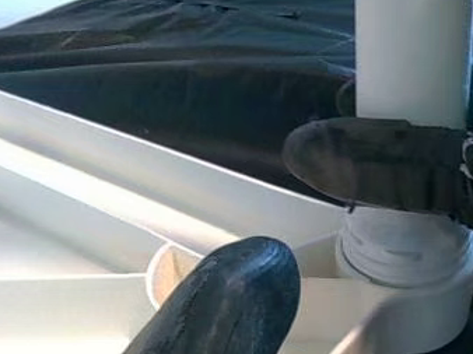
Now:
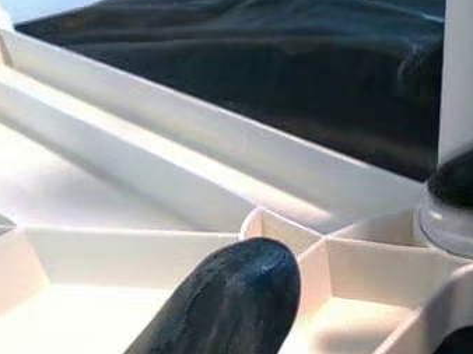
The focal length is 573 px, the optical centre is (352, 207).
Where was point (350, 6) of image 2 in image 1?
[272, 26]
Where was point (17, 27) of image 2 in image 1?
out of view
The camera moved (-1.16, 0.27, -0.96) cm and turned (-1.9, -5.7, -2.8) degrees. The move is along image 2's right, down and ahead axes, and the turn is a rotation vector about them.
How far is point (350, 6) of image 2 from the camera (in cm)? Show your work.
In image 1: (272, 26)
Lens distortion: small
With the camera's turn undone = (272, 26) rotated by (1.9, 5.7, 2.8) degrees = (338, 4)
Disparity in x = 338 - 350 = -12 px
Pixels from centre = 338 - 352 = -14 px
Depth = (focal length · move right - pixels from centre · move ahead) / disparity = (573 · (-1.16) - (-14) · (-0.96)) / (-12) = (-664.68 - 13.44) / (-12) = -678.12 / (-12) = 56.5 cm
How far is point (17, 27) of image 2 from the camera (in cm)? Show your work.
In image 1: out of view, so can't triangulate
Depth ≈ 52.7 cm
